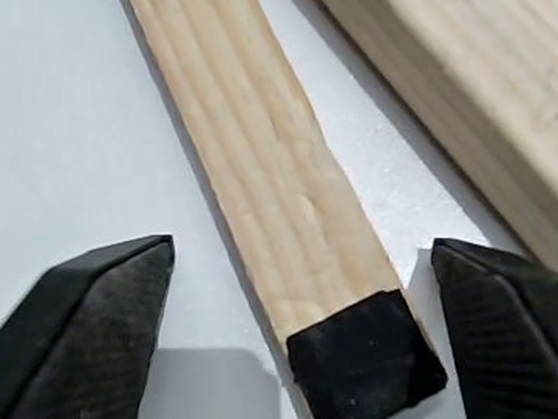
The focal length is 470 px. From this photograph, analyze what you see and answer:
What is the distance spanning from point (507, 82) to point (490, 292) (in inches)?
1.86

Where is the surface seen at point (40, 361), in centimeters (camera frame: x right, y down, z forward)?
(-2.9, 1.9, 5.9)

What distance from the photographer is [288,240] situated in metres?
0.09

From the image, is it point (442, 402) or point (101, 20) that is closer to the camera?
point (442, 402)

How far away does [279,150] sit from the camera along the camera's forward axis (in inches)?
3.93

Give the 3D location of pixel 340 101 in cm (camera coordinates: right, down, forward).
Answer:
(1.5, -2.7, 11.7)

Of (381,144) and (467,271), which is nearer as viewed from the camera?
(467,271)

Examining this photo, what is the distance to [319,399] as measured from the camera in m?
0.08

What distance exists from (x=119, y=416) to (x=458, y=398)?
0.213 ft

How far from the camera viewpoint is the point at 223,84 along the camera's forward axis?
10.5 cm

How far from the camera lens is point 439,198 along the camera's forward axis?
108 mm

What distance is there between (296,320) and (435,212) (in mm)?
43

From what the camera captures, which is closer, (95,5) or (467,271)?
(467,271)

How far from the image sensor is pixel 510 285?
66 mm

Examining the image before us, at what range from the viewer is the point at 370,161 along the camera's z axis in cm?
11.2

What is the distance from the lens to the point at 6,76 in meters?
0.12

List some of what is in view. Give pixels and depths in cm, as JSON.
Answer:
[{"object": "thin crossbar", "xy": [251, 138], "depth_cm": 10.1}]

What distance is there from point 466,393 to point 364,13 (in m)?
0.08
